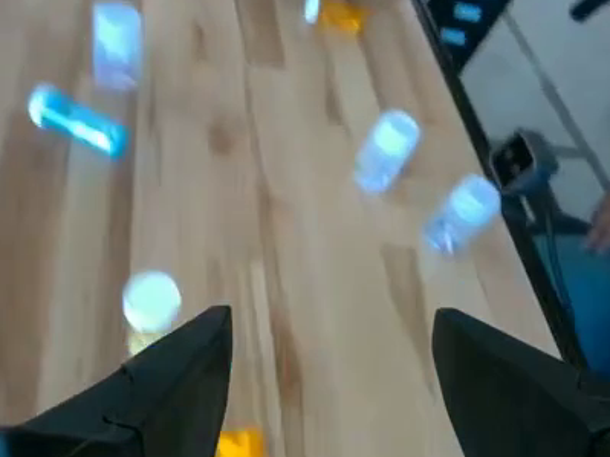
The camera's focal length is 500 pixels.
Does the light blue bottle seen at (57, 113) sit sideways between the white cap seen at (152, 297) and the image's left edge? yes
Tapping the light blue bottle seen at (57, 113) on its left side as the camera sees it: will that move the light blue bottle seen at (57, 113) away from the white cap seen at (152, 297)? no
